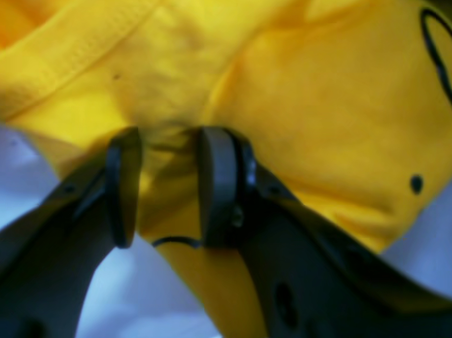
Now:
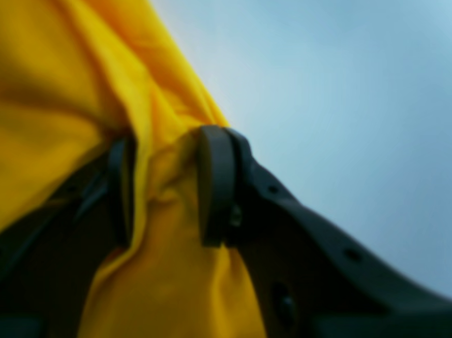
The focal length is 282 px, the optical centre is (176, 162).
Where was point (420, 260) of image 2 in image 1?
out of view
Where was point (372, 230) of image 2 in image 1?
out of view
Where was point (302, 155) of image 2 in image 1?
out of view
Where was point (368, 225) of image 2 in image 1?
out of view
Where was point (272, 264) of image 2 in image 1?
on the gripper
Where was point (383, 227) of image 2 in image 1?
out of view
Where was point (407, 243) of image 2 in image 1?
out of view
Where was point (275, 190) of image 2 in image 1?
on the gripper
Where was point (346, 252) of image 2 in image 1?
on the gripper
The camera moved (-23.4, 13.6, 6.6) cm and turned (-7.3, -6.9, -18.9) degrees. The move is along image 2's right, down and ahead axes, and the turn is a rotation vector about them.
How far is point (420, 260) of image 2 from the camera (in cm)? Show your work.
Match in image 1: out of view, so can't triangulate
Depth ≈ 11.8 cm
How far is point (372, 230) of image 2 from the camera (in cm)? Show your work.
Match in image 1: out of view, so can't triangulate
Depth ≈ 12.0 cm
